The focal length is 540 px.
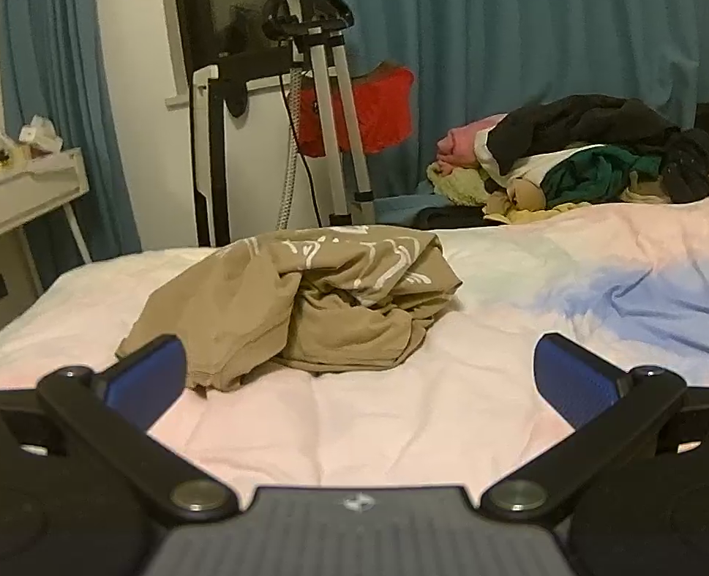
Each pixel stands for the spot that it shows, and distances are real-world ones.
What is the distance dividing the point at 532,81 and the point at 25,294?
206.5 centimetres

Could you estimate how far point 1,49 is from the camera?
1.683m

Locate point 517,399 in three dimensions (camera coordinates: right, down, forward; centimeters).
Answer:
(12.5, 8.9, 40.3)

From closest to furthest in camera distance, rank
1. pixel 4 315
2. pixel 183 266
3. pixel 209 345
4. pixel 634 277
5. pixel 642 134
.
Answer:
pixel 209 345
pixel 634 277
pixel 183 266
pixel 642 134
pixel 4 315

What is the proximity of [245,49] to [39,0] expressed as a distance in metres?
0.862

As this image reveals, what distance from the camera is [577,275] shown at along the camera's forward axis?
0.563m

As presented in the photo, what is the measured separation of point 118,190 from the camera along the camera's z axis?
192.4 cm

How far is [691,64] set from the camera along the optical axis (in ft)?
4.368

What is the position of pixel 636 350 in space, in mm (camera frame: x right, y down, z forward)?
(243, 62, 427)

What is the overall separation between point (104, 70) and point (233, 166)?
2.140 feet

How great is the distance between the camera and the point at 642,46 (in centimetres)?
136.6

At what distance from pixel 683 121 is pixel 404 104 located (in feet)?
3.021

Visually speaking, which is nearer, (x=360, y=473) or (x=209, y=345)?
(x=360, y=473)

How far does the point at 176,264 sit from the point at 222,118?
0.656 metres

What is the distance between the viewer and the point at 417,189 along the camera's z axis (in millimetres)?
1580

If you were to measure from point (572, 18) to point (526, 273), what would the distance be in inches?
47.75

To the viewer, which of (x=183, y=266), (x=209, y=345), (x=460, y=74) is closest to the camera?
(x=209, y=345)

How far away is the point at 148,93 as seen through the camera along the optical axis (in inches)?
71.57

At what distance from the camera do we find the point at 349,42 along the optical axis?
1.499 m

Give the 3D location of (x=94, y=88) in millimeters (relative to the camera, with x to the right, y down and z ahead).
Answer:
(-970, -703, 1746)

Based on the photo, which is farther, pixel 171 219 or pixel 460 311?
pixel 171 219

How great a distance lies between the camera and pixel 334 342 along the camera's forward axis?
1.539ft
